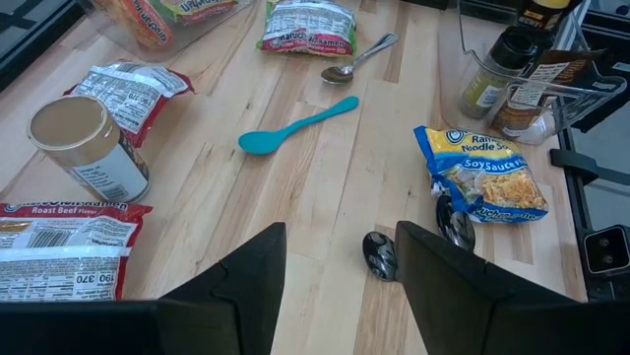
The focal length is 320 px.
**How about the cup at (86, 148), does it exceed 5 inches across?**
No

